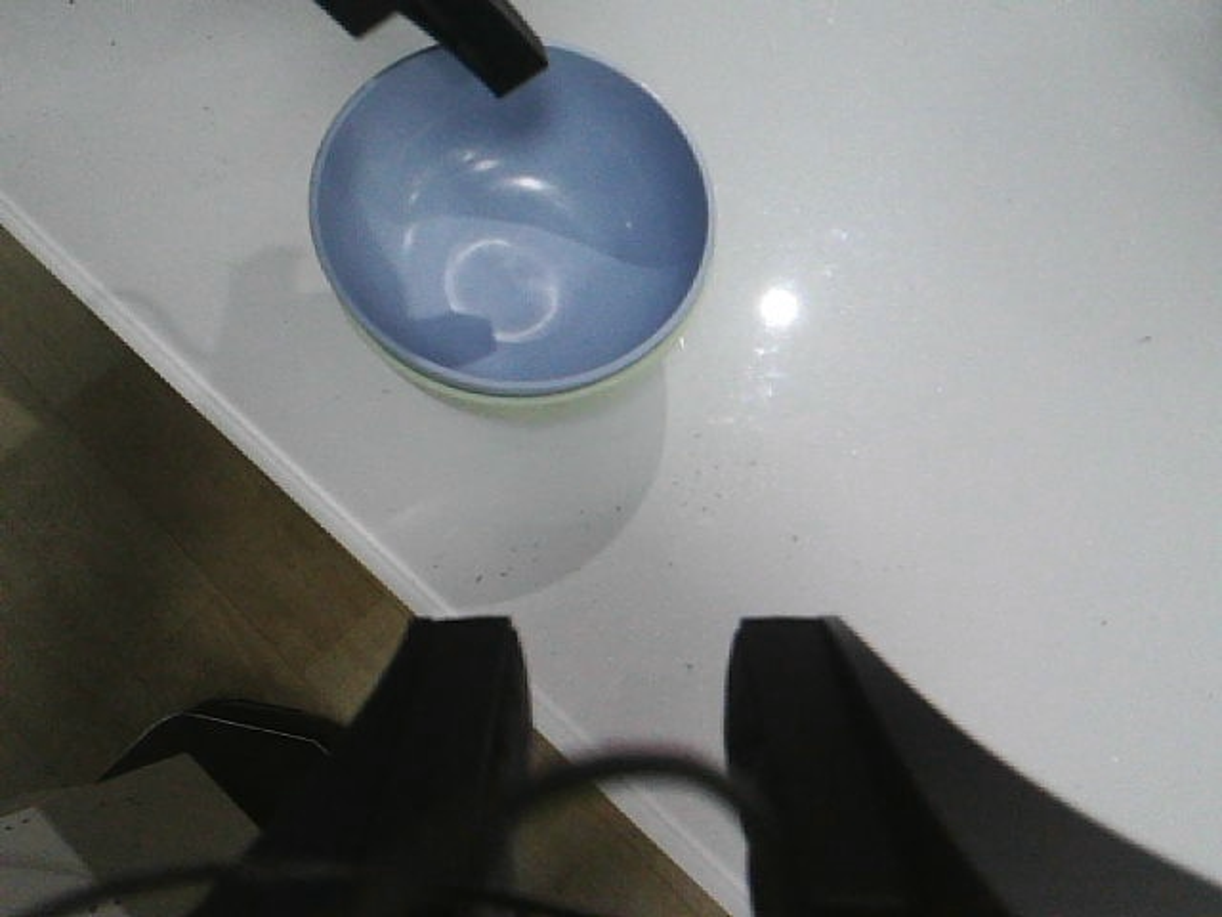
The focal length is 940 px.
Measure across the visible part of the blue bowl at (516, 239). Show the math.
Actual size ≈ 13.3 cm
Edge pixels: (312, 221), (709, 221)
Size in pixels = 709 − 312 = 397 px
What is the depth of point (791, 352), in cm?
37.9
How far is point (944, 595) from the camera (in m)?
0.339
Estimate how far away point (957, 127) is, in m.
0.427
